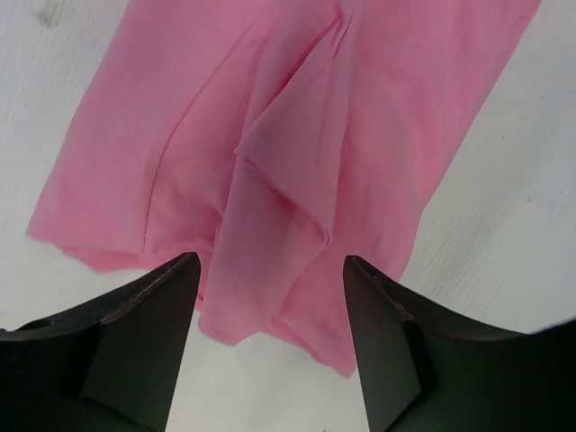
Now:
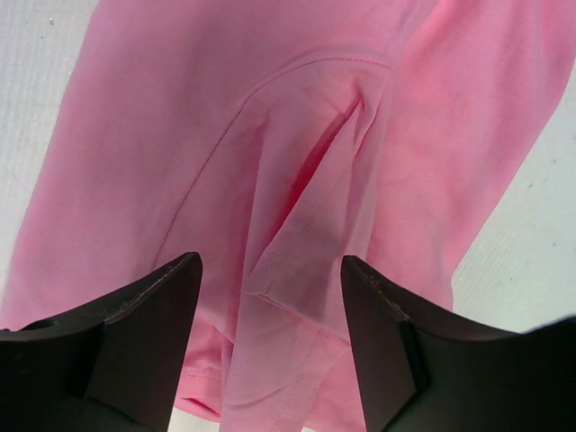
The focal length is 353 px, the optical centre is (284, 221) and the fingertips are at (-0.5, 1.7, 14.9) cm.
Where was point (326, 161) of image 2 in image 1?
[308, 61]
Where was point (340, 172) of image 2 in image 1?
[319, 69]
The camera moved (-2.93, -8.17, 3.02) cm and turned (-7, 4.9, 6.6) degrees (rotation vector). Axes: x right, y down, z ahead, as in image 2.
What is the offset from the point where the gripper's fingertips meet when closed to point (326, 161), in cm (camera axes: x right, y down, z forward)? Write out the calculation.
Match in image 1: (308, 61)
Lens distortion: small
Corrected for the turn = (308, 61) rotated by (7, -4.9, -6.6) degrees = (256, 6)
Parallax in y = 6 - 161 = -155 px
Pixels from centre = 6 - 221 = -215 px
Depth = (focal length × move down - pixels from centre × move ahead) / parallax = (353 × (-8.17) - (-215) × 3.02) / (-155) = (-2884.01 - (-649.3)) / (-155) = -2234.71 / (-155) = 14.4 cm
Right of the camera = (x - centre x) × depth / focal length = (326 - 284) × 14.4 / 353 = 1.7 cm
Down from the camera = (y - centre y) × depth / focal length = (161 - 221) × 14.4 / 353 = -2.4 cm
Offset = (right, down, depth) - fingertips = (1.7, -2.4, 14.4) - (-0.5, 1.7, 14.9) = (2.2, -4.1, -0.5) cm
Between the fingers? no
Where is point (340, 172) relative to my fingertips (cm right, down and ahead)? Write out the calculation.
Match in image 1: (319, 69)
Lens distortion: small
Corrected for the turn = (319, 69) rotated by (7, -4.9, -6.6) degrees = (269, 14)
Parallax in y = 14 - 172 = -158 px
Pixels from centre = 14 - 221 = -207 px
Depth = (focal length × move down - pixels from centre × move ahead) / parallax = (353 × (-8.17) - (-207) × 3.02) / (-158) = (-2884.01 - (-625.14)) / (-158) = -2258.87 / (-158) = 14.3 cm
Right of the camera = (x - centre x) × depth / focal length = (340 - 284) × 14.3 / 353 = 2.3 cm
Down from the camera = (y - centre y) × depth / focal length = (172 - 221) × 14.3 / 353 = -2.0 cm
Offset = (right, down, depth) - fingertips = (2.3, -2.0, 14.3) - (-0.5, 1.7, 14.9) = (2.8, -3.7, -0.6) cm
Between the fingers? no
